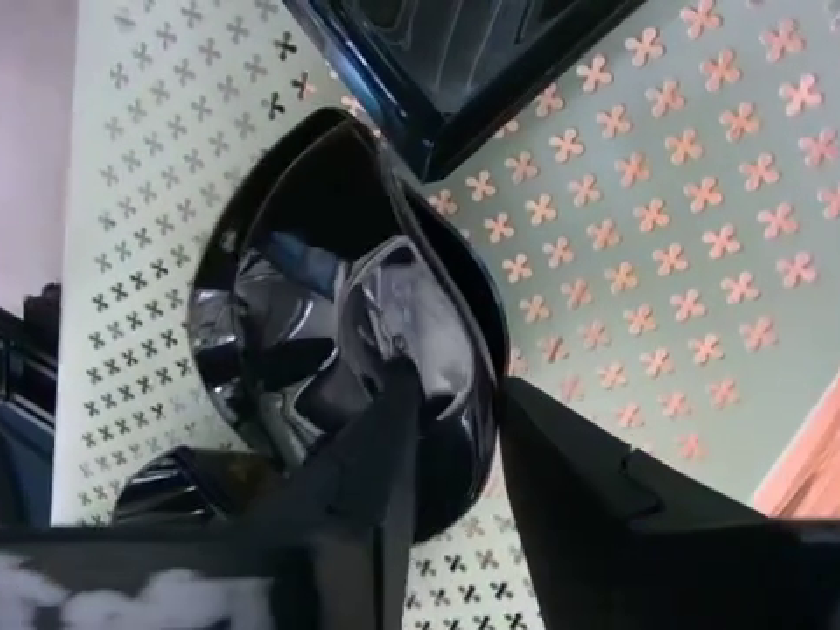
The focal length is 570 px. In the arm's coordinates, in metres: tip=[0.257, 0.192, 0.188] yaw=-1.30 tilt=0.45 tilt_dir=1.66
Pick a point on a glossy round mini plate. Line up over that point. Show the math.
Glossy round mini plate: at (315, 315)
Going straight down, the gripper lands at: (472, 408)
Offset right in the image ≈ -0.039 m
Offset up in the image ≈ 0.012 m
Image right, in the arm's axes = (cos(yaw), sin(yaw)) = (cos(-1.30), sin(-1.30)) = (0.267, -0.964)
Image up, in the arm's axes = (-sin(yaw), cos(yaw)) = (0.964, 0.267)
Move = offset right × image right + offset up × image up = -0.039 × (0.267, -0.964) + 0.012 × (0.964, 0.267) = (0.001, 0.041) m
Target = tip + move = (0.257, 0.192) + (0.001, 0.041) = (0.258, 0.233) m
Length of the move = √(0.001² + 0.041²) = 0.041 m
Lined up before the move (within 0.02 m)? 0.041 ≥ 0.02, so no
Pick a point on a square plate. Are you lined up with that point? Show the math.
Square plate: at (454, 55)
Going straight down, the gripper lands at: (472, 408)
Offset right in the image ≈ -0.017 m
Offset up in the image ≈ 0.067 m
Image right, in the arm's axes = (cos(yaw), sin(yaw)) = (cos(-1.30), sin(-1.30)) = (0.267, -0.964)
Image up, in the arm's axes = (-sin(yaw), cos(yaw)) = (0.964, 0.267)
Move = offset right × image right + offset up × image up = -0.017 × (0.267, -0.964) + 0.067 × (0.964, 0.267) = (0.060, 0.034) m
Target = tip + move = (0.257, 0.192) + (0.060, 0.034) = (0.317, 0.226) m
Length of the move = √(0.060² + 0.034²) = 0.069 m
Lined up (within 0.02 m)? 0.069 ≥ 0.02, so no
